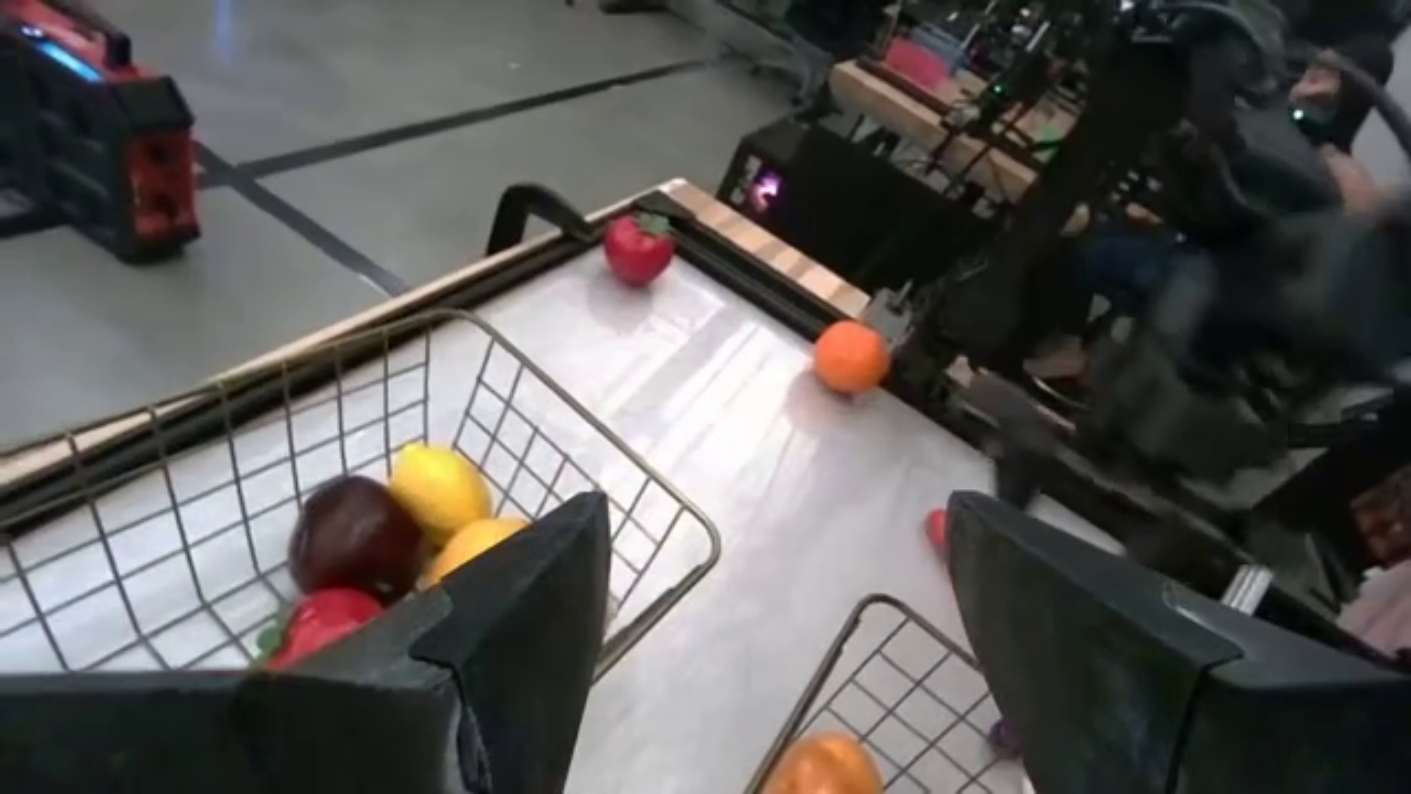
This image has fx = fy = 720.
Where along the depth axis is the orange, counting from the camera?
around 72.9 centimetres
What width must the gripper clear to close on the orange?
around 8.1 centimetres
